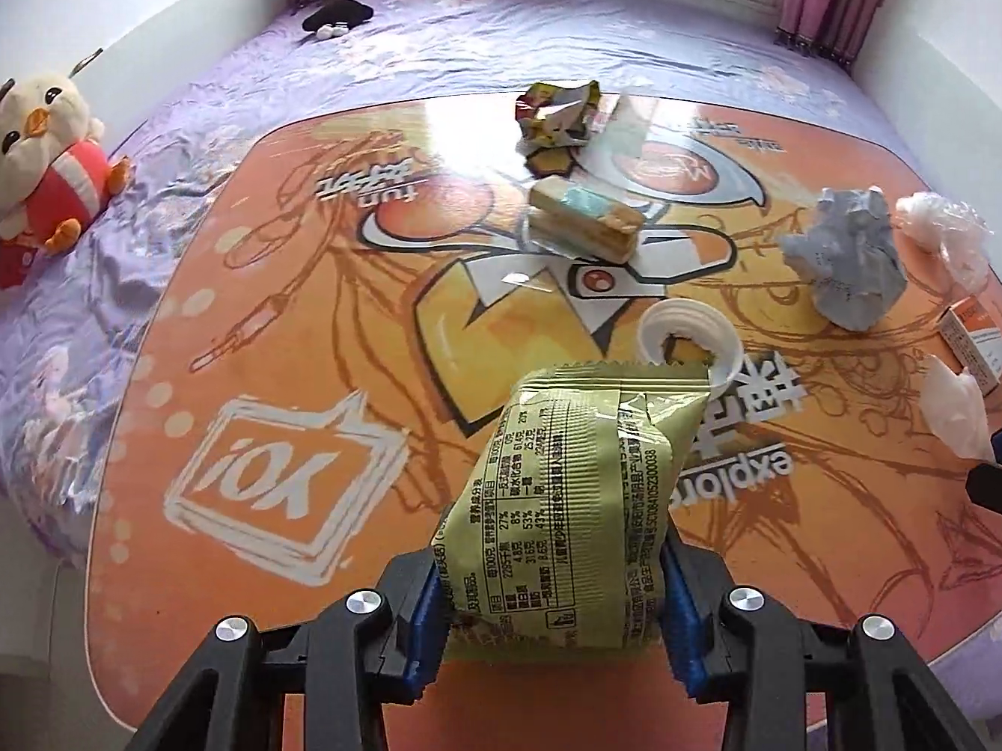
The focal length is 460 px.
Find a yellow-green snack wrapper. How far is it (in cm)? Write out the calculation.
Location: (548, 545)
Edge pixels: (466, 484), (665, 528)
Size in pixels = sqrt((665 - 466)**2 + (528 - 484)**2) = 204 px
Real size ~ 4.1 cm
Depth = focal length * real size / size in pixels = 460 * 4.1 / 204 = 9.2 cm
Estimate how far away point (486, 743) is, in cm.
9.9
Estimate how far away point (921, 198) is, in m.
0.203
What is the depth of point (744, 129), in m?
0.275
